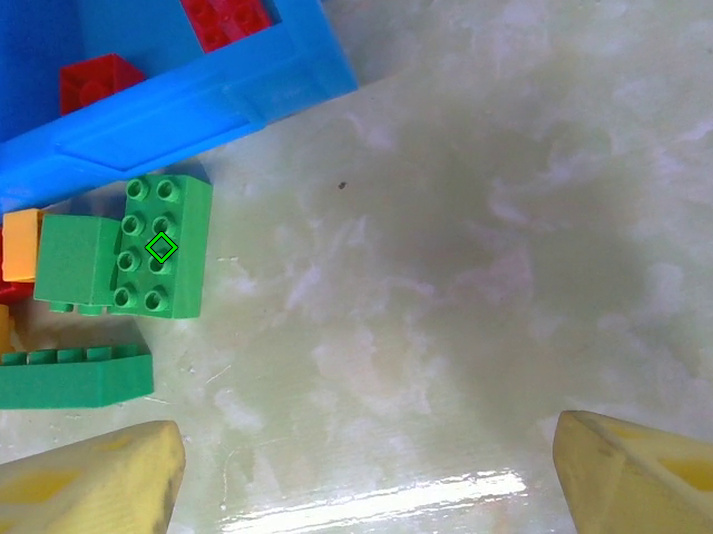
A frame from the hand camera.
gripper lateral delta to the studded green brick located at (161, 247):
Left: 88 millimeters
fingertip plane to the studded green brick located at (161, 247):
105 millimeters
